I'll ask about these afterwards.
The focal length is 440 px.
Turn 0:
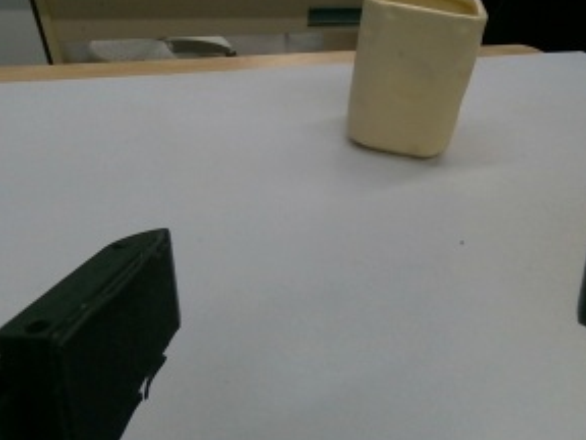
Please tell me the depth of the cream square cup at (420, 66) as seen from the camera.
0.292m
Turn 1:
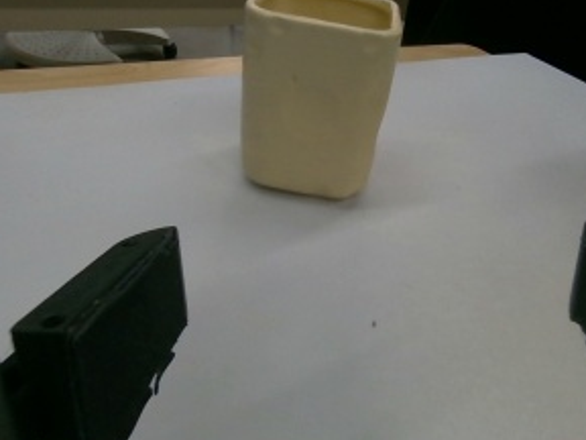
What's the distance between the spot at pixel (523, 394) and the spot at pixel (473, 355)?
0.027m
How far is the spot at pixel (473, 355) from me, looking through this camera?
0.205m
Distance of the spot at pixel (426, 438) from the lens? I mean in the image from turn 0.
0.172m
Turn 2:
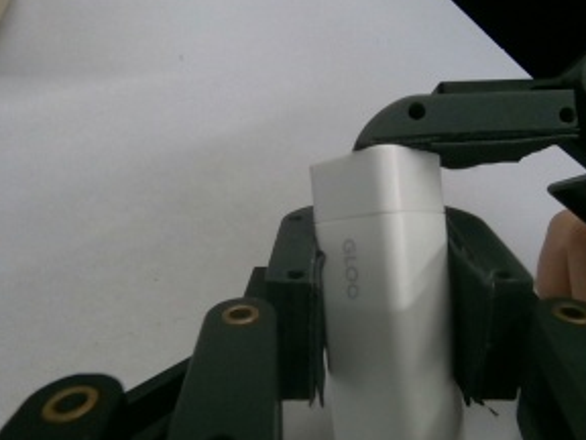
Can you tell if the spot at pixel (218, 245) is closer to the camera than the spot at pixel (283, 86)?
yep
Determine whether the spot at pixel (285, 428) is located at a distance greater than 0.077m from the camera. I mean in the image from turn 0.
yep
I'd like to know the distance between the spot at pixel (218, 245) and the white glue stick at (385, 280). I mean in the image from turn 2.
0.104m
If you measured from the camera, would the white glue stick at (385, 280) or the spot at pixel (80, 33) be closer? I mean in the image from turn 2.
the white glue stick at (385, 280)
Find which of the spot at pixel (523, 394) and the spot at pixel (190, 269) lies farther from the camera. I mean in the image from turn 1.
the spot at pixel (190, 269)
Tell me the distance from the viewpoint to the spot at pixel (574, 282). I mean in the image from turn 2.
0.132m
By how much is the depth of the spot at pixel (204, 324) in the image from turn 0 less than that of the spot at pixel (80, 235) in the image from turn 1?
0.033m
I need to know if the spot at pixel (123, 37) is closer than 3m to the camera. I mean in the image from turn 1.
yep
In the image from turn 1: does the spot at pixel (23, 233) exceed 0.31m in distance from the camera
nope
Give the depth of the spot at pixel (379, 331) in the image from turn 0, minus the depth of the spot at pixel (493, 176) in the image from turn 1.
-0.118m
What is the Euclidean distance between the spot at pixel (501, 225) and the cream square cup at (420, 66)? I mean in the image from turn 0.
0.120m
